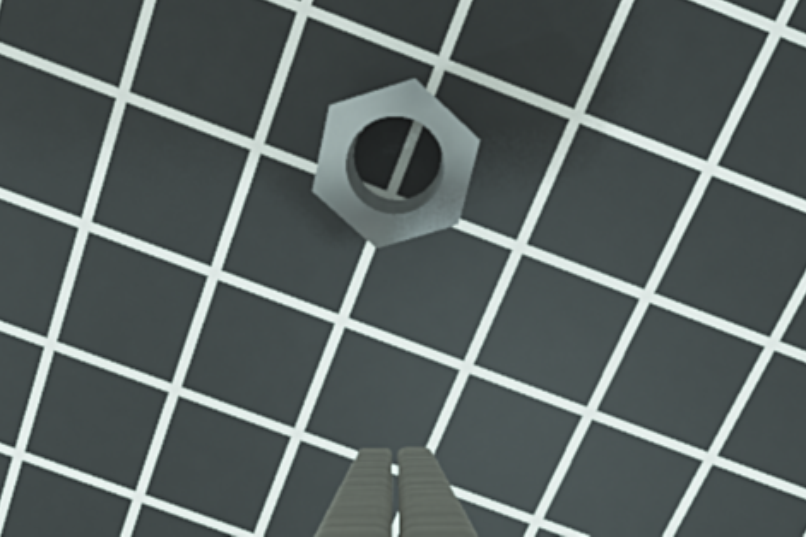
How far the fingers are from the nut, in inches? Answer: 2.1 in.
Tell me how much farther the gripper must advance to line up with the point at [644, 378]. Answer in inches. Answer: 1.9 in.
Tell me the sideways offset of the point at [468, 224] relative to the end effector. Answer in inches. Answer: 0.7 in right.
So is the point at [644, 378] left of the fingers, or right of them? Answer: Right.
